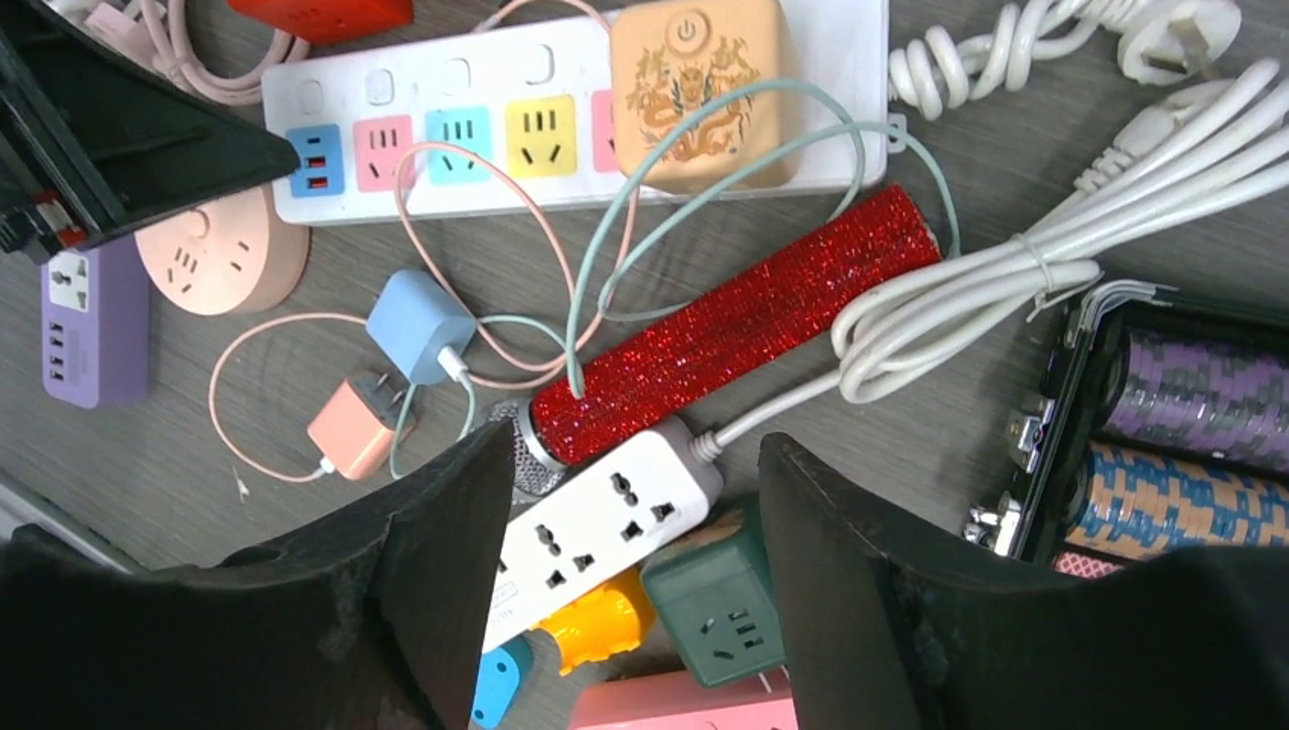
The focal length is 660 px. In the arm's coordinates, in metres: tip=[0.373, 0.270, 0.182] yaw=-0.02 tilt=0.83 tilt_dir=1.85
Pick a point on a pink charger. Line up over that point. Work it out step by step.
Pink charger: at (651, 703)
Going straight down, the gripper lands at: (741, 378)
Offset right in the image ≈ -0.040 m
Offset up in the image ≈ -0.156 m
Image right, in the arm's axes = (cos(yaw), sin(yaw)) = (cos(-0.02), sin(-0.02)) = (1.000, -0.020)
Image up, in the arm's axes = (-sin(yaw), cos(yaw)) = (0.020, 1.000)
Move = offset right × image right + offset up × image up = -0.040 × (1.000, -0.020) + (-0.156) × (0.020, 1.000) = (-0.043, -0.155) m
Goal = tip + move = (0.373, 0.270) + (-0.043, -0.155) = (0.330, 0.115) m
Length of the move = √((-0.043)² + (-0.155)²) = 0.161 m
Lined up before moving (within 0.02 m)? 0.161 ≥ 0.02, so no
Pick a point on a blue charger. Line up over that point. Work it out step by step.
Blue charger: at (418, 323)
Going straight down, the gripper lands at: (741, 378)
Offset right in the image ≈ -0.157 m
Offset up in the image ≈ 0.021 m
Image right, in the arm's axes = (cos(yaw), sin(yaw)) = (cos(-0.02), sin(-0.02)) = (1.000, -0.020)
Image up, in the arm's axes = (-sin(yaw), cos(yaw)) = (0.020, 1.000)
Move = offset right × image right + offset up × image up = -0.157 × (1.000, -0.020) + 0.021 × (0.020, 1.000) = (-0.157, 0.024) m
Goal = tip + move = (0.373, 0.270) + (-0.157, 0.024) = (0.216, 0.294) m
Length of the move = √((-0.157)² + 0.024²) = 0.159 m
Lined up before moving (within 0.02 m)? 0.159 ≥ 0.02, so no
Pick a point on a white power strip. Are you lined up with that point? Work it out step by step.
White power strip: at (637, 501)
Going straight down, the gripper lands at: (741, 378)
Offset right in the image ≈ -0.048 m
Offset up in the image ≈ -0.059 m
Image right, in the arm's axes = (cos(yaw), sin(yaw)) = (cos(-0.02), sin(-0.02)) = (1.000, -0.020)
Image up, in the arm's axes = (-sin(yaw), cos(yaw)) = (0.020, 1.000)
Move = offset right × image right + offset up × image up = -0.048 × (1.000, -0.020) + (-0.059) × (0.020, 1.000) = (-0.049, -0.058) m
Goal = tip + move = (0.373, 0.270) + (-0.049, -0.058) = (0.324, 0.212) m
Length of the move = √((-0.049)² + (-0.058)²) = 0.076 m
Lined up (within 0.02 m)? 0.076 ≥ 0.02, so no
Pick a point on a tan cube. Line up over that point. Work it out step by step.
Tan cube: at (695, 46)
Going straight down, the gripper lands at: (741, 378)
Offset right in the image ≈ -0.004 m
Offset up in the image ≈ 0.112 m
Image right, in the arm's axes = (cos(yaw), sin(yaw)) = (cos(-0.02), sin(-0.02)) = (1.000, -0.020)
Image up, in the arm's axes = (-sin(yaw), cos(yaw)) = (0.020, 1.000)
Move = offset right × image right + offset up × image up = -0.004 × (1.000, -0.020) + 0.112 × (0.020, 1.000) = (-0.002, 0.112) m
Goal = tip + move = (0.373, 0.270) + (-0.002, 0.112) = (0.371, 0.382) m
Length of the move = √((-0.002)² + 0.112²) = 0.112 m
Lined up before moving (within 0.02 m)? 0.112 ≥ 0.02, so no
